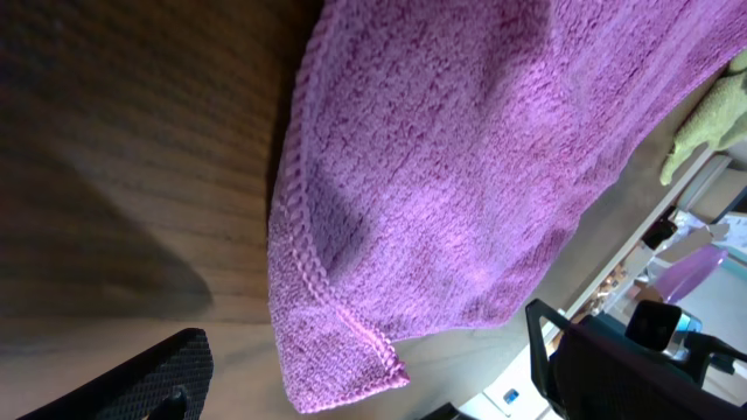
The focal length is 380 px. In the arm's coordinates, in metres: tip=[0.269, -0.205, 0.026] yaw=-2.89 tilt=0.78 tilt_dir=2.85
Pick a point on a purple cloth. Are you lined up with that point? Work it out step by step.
Purple cloth: at (479, 105)
Spot straight below the gripper: (358, 328)
Gap right in the image ~ 0.071 m
Gap up in the image ~ 0.025 m
Image right, in the arm's axes = (cos(yaw), sin(yaw)) = (cos(-2.89), sin(-2.89)) = (-0.969, -0.249)
Image up, in the arm's axes = (-sin(yaw), cos(yaw)) = (0.249, -0.969)
Move = gap right * image right + gap up * image up = 0.071 * (-0.969, -0.249) + 0.025 * (0.249, -0.969) = (-0.063, -0.042) m
Target = tip + move = (0.269, -0.205) + (-0.063, -0.042) = (0.206, -0.247) m
Length of the move = sqrt((-0.063)**2 + (-0.042)**2) = 0.076 m
Lined up (within 0.02 m)? 0.076 >= 0.02, so no
